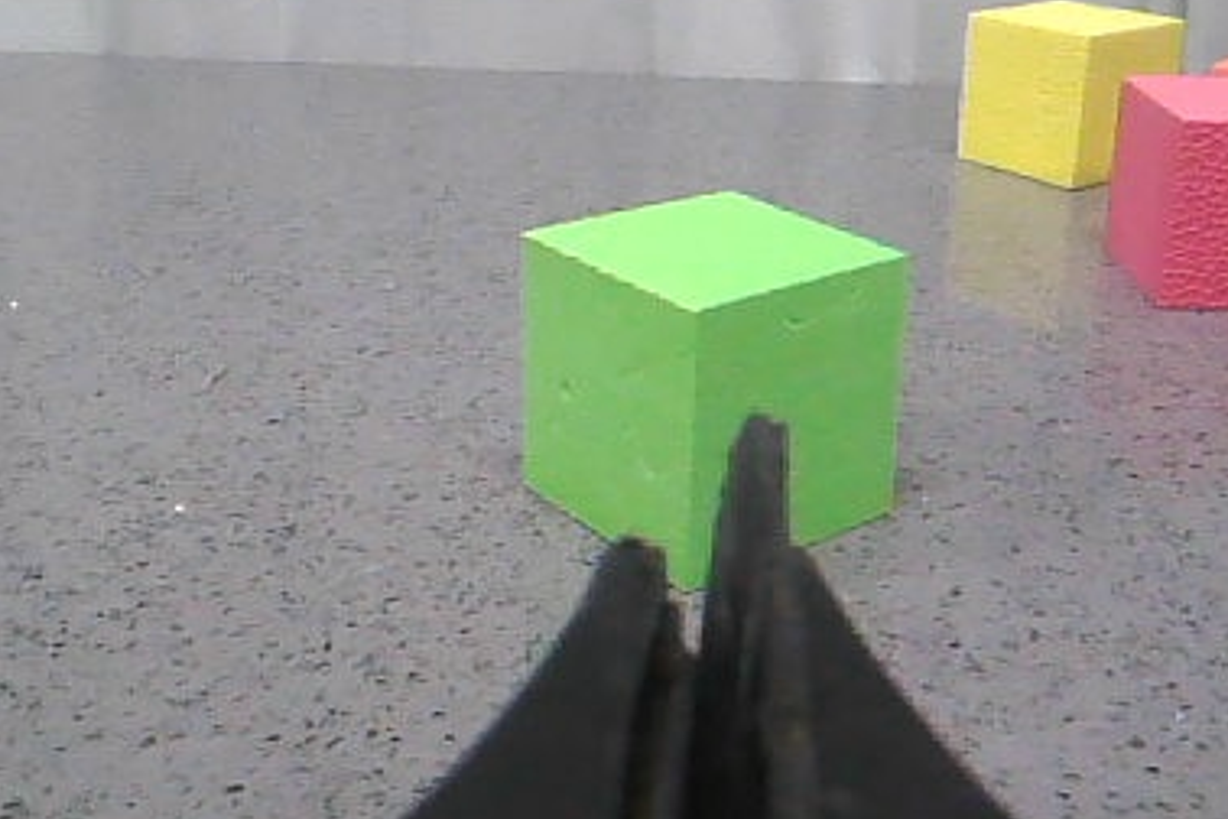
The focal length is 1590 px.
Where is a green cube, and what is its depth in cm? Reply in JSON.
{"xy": [690, 316], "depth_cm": 30.2}
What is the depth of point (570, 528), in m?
0.345
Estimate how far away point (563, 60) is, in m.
0.781
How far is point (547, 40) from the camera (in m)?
0.777
